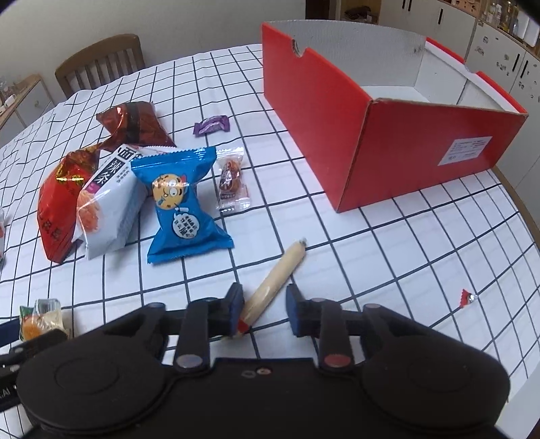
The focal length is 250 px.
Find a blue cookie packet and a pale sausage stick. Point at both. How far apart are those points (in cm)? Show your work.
Blue cookie packet: pixel (188, 232), depth ≈ 16.7 cm
Pale sausage stick: pixel (293, 255), depth ≈ 17.3 cm
Gap in the image plane ≈ 7.4 cm
Depth gap = 17.3 − 16.7 = 0.6 cm
Distance = √(gap in the image plane² + depth gap²) = √(7.4² + 0.6²) = 7.4 cm
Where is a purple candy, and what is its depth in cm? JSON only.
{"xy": [212, 124], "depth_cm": 25.0}
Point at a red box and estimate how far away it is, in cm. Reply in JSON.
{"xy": [385, 113], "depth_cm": 11.4}
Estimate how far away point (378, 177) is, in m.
0.169
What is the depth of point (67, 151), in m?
0.270
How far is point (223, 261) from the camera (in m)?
0.180
